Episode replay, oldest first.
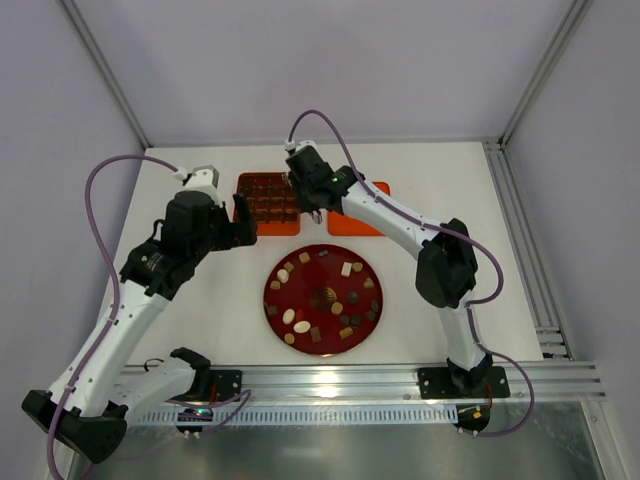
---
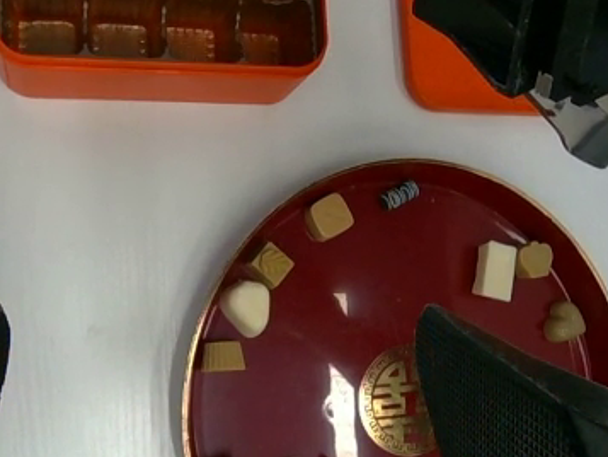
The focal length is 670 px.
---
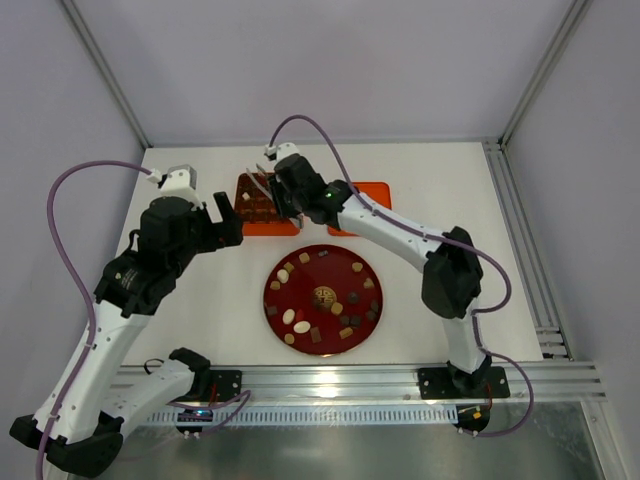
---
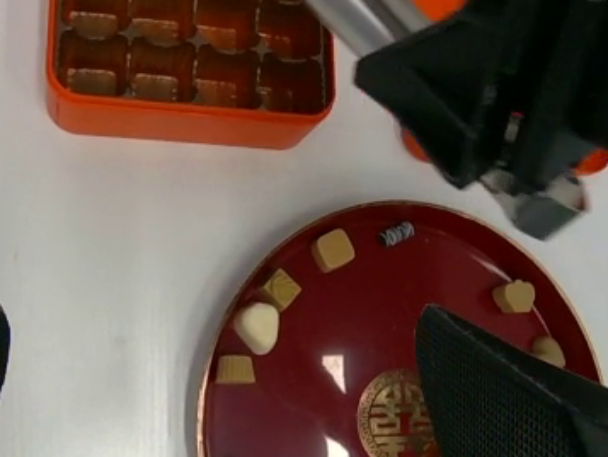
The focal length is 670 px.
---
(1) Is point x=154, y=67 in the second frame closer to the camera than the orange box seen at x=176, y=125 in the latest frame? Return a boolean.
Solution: true
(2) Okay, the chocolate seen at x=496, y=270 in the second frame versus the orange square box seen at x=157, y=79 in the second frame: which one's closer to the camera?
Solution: the orange square box
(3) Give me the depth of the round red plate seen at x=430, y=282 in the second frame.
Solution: roughly 44.6 cm
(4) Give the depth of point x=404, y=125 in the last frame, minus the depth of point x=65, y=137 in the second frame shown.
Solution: -9.5 cm
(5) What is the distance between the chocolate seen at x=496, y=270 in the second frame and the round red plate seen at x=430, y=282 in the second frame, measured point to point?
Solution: roughly 4.3 cm
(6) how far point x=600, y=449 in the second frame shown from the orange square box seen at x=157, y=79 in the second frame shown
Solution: roughly 32.1 cm
